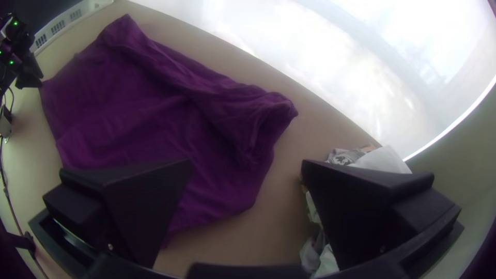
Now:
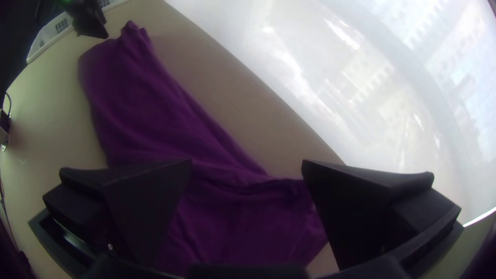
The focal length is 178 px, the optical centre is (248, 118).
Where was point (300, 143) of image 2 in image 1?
[253, 67]
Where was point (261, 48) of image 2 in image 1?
[216, 28]
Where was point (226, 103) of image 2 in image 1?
[198, 51]
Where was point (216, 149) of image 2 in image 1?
[196, 70]
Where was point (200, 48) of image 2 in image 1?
[173, 26]
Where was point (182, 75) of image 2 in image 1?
[165, 41]
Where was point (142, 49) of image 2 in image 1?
[134, 29]
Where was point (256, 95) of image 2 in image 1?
[217, 46]
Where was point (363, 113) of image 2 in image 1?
[304, 55]
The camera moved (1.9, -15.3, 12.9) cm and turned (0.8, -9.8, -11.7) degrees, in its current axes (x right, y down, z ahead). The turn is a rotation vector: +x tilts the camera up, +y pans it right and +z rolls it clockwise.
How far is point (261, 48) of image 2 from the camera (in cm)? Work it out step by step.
In image 1: (216, 28)
Lens distortion: too large to triangulate
Depth ≈ 60.4 cm
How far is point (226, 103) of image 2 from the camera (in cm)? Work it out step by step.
In image 1: (198, 51)
Lens distortion: too large to triangulate
Depth ≈ 30.1 cm
